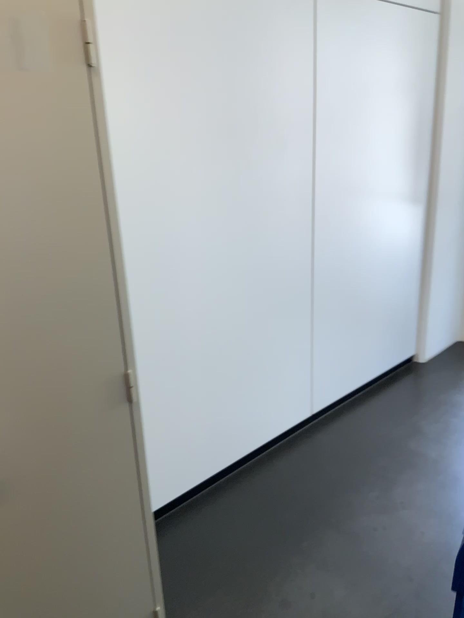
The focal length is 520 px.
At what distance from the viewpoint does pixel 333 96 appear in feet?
8.06

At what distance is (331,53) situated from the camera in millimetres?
2367

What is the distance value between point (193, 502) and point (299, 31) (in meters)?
2.09

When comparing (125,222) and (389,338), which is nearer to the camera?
(125,222)

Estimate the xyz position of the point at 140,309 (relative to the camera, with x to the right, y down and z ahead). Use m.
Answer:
(-0.33, 0.03, 1.91)

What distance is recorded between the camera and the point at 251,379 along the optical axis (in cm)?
246

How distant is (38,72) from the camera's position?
1.03 metres

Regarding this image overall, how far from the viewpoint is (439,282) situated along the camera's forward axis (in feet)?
11.3

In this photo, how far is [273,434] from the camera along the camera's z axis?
2662mm

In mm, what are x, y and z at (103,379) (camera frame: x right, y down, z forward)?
(-316, 191, 1291)

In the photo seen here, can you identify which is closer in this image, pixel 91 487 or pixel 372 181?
pixel 91 487

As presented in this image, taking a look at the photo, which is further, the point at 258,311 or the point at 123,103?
the point at 258,311

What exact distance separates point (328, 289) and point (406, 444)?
88cm

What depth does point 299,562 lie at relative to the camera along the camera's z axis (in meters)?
1.96

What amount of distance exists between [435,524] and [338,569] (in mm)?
484

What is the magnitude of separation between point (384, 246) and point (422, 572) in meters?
1.76

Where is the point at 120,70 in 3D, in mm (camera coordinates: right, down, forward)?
(-346, -731, 1632)

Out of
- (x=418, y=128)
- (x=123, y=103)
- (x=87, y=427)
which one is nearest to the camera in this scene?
(x=87, y=427)

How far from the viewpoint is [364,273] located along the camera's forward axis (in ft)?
9.71

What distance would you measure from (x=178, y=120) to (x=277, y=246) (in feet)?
2.52

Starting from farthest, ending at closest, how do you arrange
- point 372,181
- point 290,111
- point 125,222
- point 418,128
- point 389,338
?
point 389,338, point 418,128, point 372,181, point 290,111, point 125,222

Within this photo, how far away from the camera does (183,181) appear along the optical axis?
1952mm

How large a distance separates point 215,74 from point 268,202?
58 centimetres
